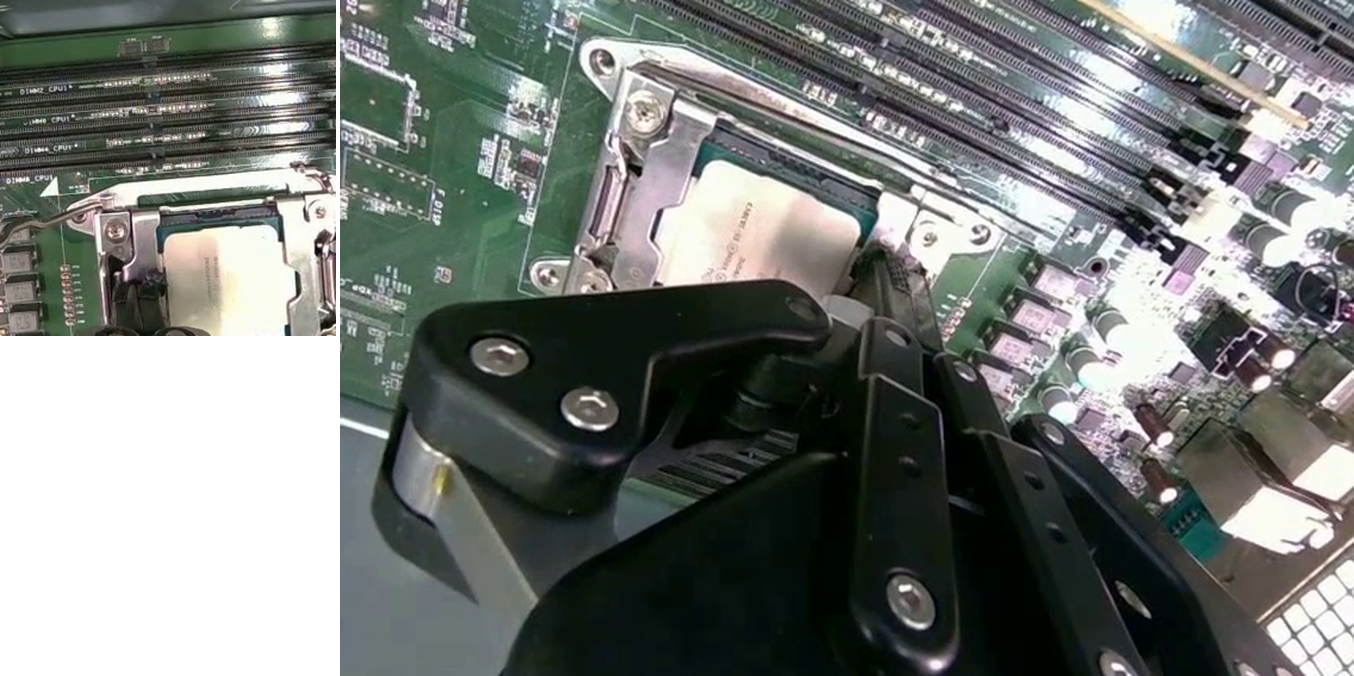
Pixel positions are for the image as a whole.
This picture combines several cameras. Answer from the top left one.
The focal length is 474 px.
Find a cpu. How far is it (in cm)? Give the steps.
Location: (229, 276)
Edges: (169, 295), (294, 282)
Apparent span = sqrt((294 - 169)**2 + (295 - 282)**2) = 126 px
Actual span ~ 4.3 cm
Depth = focal length * actual span / apparent span = 474 * 4.3 / 126 = 16.2 cm
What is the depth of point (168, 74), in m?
0.164
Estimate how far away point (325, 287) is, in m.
0.161
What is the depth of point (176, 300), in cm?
15.9
